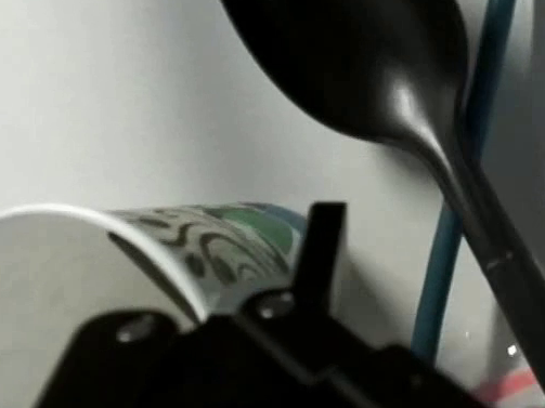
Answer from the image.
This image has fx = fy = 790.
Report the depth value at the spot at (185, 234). about 20.8 centimeters
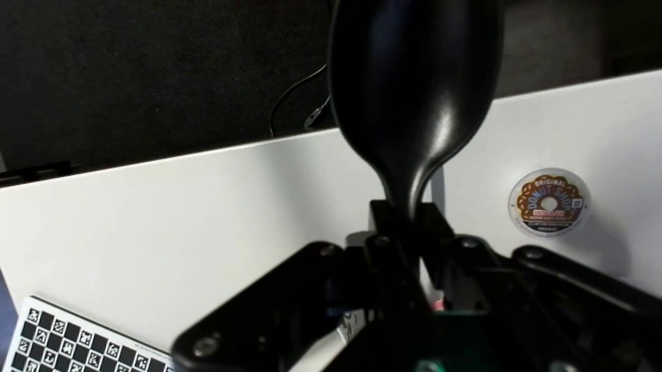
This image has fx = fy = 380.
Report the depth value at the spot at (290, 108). about 124.2 centimeters
